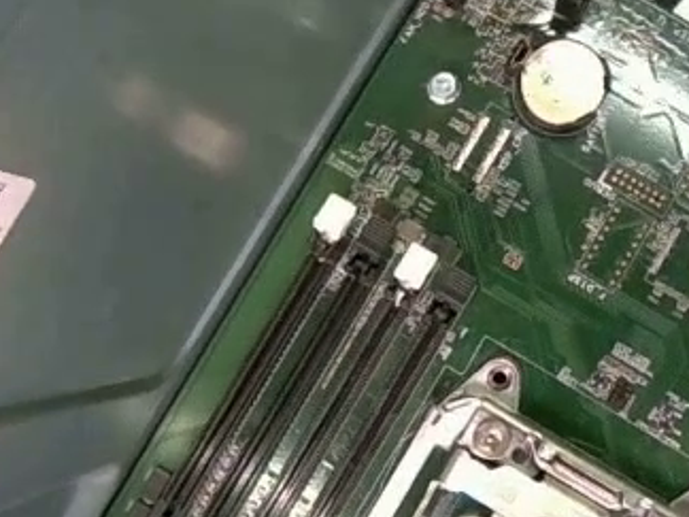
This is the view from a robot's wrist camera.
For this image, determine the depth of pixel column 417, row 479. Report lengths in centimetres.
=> 19.3 cm.
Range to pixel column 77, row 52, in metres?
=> 0.097 m.
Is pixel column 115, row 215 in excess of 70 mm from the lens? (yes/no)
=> Yes.
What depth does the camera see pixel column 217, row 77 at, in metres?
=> 0.134 m.
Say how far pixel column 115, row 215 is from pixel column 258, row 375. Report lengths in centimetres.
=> 7.7 cm.
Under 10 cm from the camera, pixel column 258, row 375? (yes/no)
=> No.
